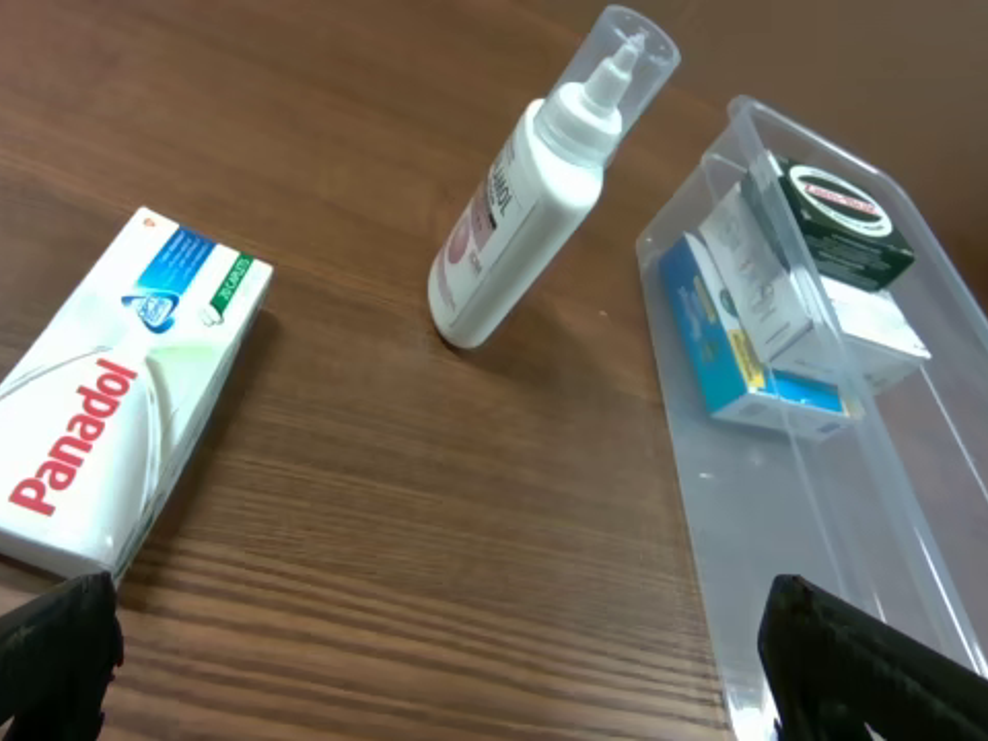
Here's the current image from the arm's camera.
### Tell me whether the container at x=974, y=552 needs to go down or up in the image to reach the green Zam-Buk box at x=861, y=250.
up

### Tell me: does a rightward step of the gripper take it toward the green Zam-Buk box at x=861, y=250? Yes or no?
yes

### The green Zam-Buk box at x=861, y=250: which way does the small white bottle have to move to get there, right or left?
right

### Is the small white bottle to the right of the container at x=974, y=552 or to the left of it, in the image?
left

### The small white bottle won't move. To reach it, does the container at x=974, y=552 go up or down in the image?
up

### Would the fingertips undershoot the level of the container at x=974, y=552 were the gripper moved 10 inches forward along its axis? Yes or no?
no

